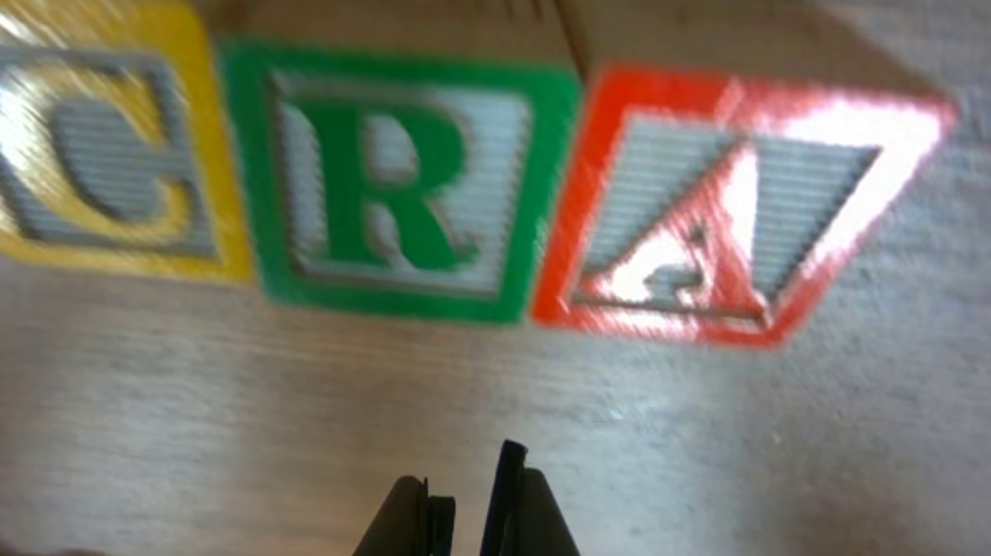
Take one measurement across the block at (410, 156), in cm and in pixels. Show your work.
True span ≈ 3.0 cm
Endpoints: (243, 156), (565, 156)
Span in the image = 565 - 243 = 322 px
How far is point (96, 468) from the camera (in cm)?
15.7
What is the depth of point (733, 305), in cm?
6.1
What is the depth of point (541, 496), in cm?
8.1
